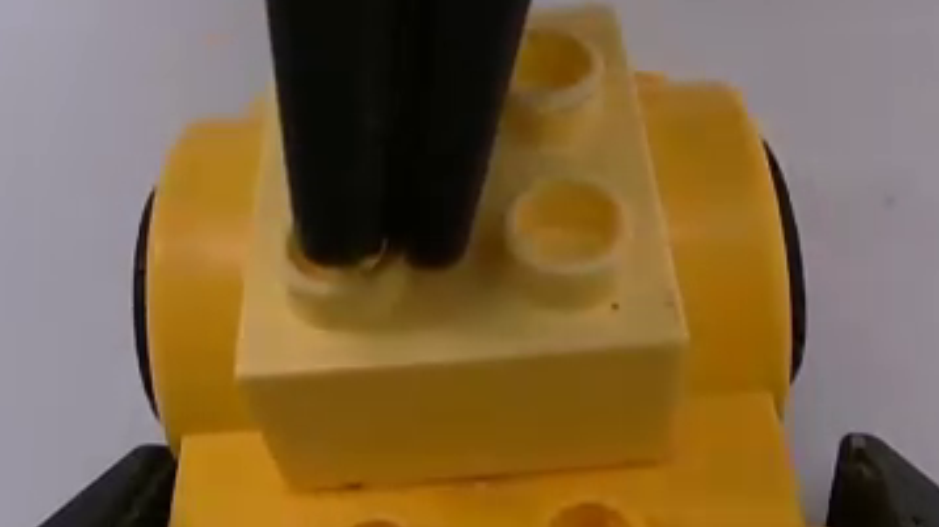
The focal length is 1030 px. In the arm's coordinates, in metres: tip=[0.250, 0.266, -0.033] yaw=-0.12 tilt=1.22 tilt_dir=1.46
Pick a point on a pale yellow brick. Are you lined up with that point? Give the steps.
Pale yellow brick: at (457, 402)
Spot straight below the gripper: (506, 501)
Offset right in the picture ~ -0.003 m
Offset up in the picture ~ -0.003 m
Picture right, in the arm's axes = (cos(yaw), sin(yaw)) = (cos(-0.12), sin(-0.12)) = (0.993, -0.120)
Picture up, in the arm's axes = (-sin(yaw), cos(yaw)) = (0.120, 0.993)
Move = offset right * picture right + offset up * picture up = -0.003 * (0.993, -0.120) + (-0.003) * (0.120, 0.993) = (-0.003, -0.003) m
New position = tip + move = (0.250, 0.266) + (-0.003, -0.003) = (0.247, 0.263) m
Distance to move = sqrt((-0.003)**2 + (-0.003)**2) = 0.004 m
Lined up (within 0.02 m)? 0.004 < 0.02, so yes
